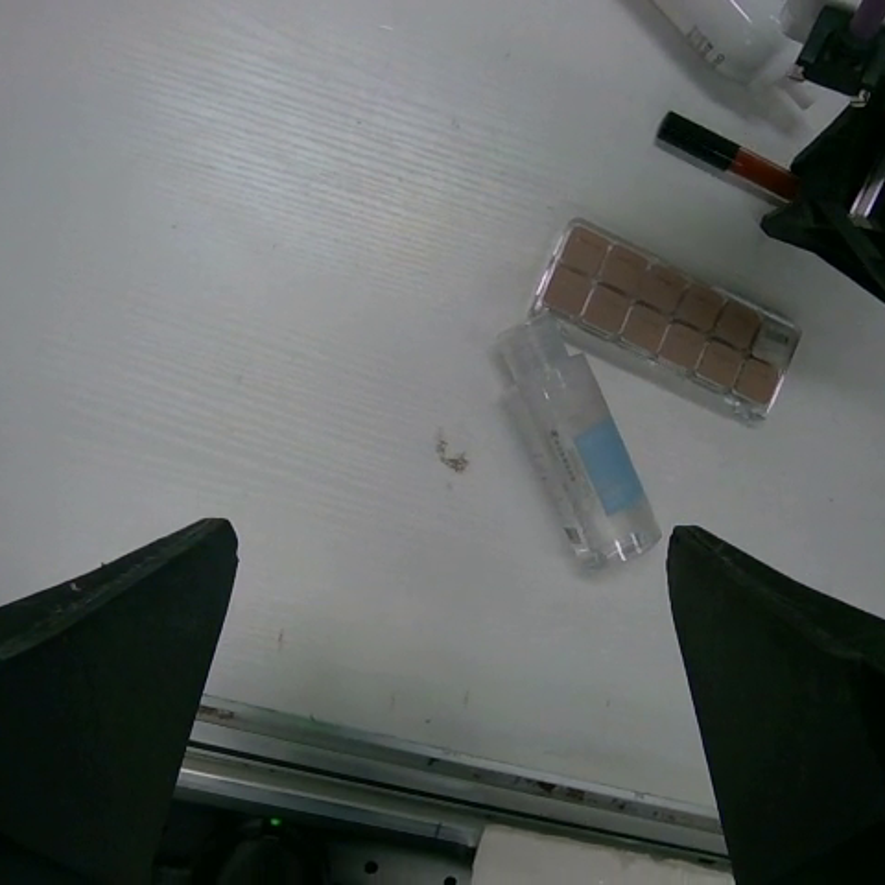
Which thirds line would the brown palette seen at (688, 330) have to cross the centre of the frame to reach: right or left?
Left
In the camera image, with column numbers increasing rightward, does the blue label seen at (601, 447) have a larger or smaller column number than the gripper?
Larger
